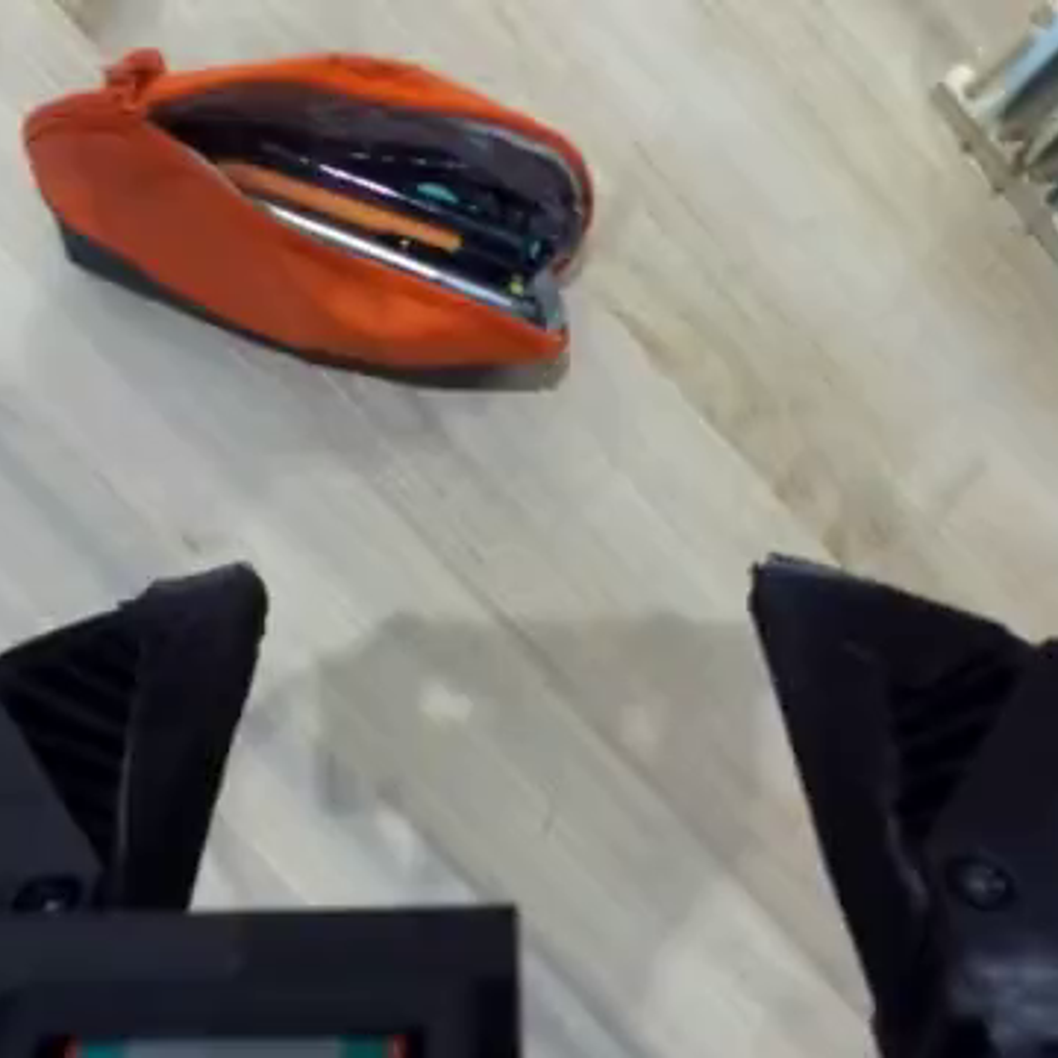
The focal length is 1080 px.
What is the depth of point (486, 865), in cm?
48.1
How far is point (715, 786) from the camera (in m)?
0.492
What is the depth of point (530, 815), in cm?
48.4
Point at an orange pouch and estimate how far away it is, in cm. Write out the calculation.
Location: (224, 204)
Opposite edges: (28, 152), (578, 248)
Apparent size = sqrt((578 - 28)**2 + (248 - 152)**2) = 558 px
Real size ~ 22.1 cm
Distance from the camera = focal length * real size / apparent size = 1080 * 22.1 / 558 = 42.8 cm
